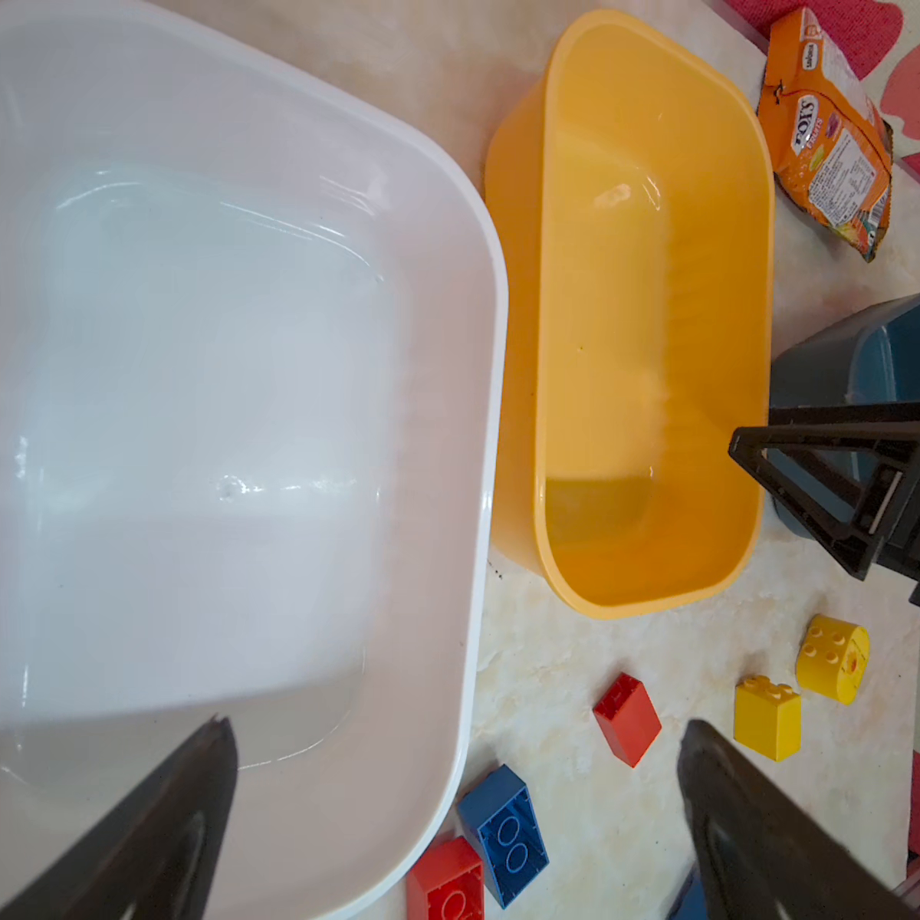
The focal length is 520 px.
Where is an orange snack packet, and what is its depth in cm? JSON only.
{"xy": [827, 136], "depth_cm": 38.2}
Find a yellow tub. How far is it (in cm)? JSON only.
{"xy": [628, 177], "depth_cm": 30.8}
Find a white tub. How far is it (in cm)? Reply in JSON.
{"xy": [178, 435], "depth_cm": 19.4}
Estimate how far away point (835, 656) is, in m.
0.42
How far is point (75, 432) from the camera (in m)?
0.18
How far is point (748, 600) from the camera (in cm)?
39.9
